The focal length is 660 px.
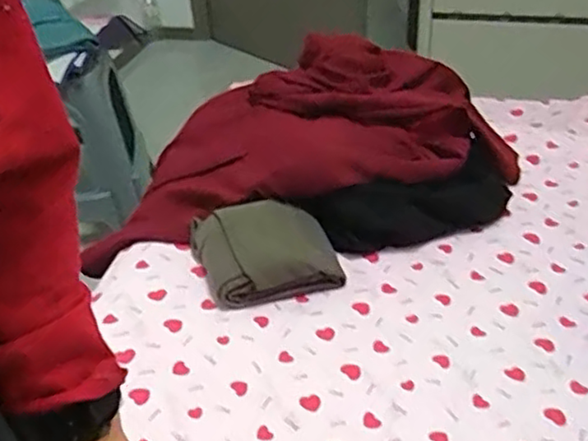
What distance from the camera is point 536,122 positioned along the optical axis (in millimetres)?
1083

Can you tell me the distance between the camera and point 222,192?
87.8cm

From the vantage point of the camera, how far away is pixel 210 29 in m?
2.491

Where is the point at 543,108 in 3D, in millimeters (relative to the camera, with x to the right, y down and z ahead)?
(422, -190, 1106)

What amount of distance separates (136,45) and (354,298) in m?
1.105

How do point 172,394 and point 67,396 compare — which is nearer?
point 67,396

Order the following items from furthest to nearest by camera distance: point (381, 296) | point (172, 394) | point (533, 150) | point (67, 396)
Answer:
point (533, 150) > point (381, 296) > point (172, 394) > point (67, 396)

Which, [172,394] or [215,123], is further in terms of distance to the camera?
[215,123]

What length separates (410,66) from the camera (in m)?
0.968

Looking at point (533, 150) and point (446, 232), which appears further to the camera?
point (533, 150)

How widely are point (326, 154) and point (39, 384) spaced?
0.580 m

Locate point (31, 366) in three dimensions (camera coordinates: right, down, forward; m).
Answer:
(-0.148, 0.082, 0.375)

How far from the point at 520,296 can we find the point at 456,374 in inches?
6.37

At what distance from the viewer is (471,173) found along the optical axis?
927mm

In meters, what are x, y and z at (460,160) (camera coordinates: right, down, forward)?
(0.225, -0.081, 0.882)

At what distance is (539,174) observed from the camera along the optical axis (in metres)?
1.002

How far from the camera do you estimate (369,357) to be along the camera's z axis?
2.374 feet

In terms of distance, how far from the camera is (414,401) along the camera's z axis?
0.674 meters

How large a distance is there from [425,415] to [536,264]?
0.291m

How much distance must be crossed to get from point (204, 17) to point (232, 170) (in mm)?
1722

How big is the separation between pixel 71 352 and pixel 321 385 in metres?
0.362

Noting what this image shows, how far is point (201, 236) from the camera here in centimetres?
84.1

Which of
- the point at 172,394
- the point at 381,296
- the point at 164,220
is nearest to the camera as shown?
the point at 172,394
